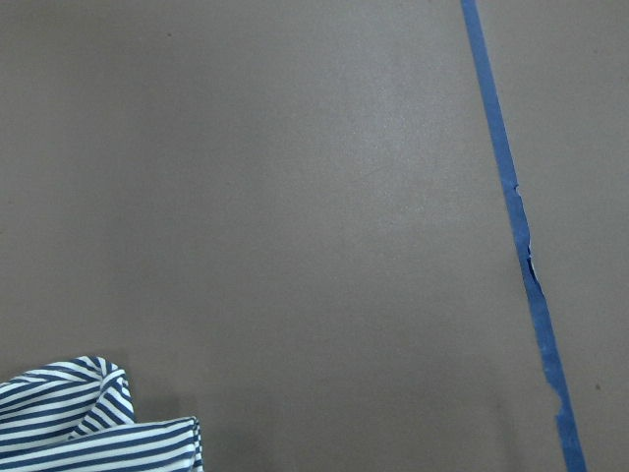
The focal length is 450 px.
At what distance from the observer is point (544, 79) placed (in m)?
0.303

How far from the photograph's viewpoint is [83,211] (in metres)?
0.294

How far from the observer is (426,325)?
0.262 meters

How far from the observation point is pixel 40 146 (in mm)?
310

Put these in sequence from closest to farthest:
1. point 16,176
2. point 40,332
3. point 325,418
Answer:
1. point 325,418
2. point 40,332
3. point 16,176

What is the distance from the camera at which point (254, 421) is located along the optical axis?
253mm

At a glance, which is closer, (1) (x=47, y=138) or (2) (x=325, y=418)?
(2) (x=325, y=418)

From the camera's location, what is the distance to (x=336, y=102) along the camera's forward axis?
307mm

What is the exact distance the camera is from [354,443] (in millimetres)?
246

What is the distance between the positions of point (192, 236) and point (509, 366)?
0.202 metres

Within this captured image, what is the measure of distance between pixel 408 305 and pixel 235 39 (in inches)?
8.72

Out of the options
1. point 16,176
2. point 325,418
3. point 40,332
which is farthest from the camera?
point 16,176

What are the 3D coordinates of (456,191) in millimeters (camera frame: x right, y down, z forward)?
(88, -27, 284)

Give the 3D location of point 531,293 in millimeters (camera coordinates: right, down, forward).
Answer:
(125, 34, 264)

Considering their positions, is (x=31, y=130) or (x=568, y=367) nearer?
(x=568, y=367)

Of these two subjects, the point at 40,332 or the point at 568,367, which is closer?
the point at 568,367

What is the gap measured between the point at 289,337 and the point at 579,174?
205 millimetres

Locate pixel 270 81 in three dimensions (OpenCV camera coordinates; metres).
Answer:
(-0.031, -0.106, 0.315)

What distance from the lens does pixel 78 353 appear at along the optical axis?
0.269 metres

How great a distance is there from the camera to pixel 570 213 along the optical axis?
0.276 m

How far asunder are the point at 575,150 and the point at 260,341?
0.229 meters

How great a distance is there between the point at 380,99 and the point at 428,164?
56 mm

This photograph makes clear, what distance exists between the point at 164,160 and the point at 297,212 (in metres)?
0.097
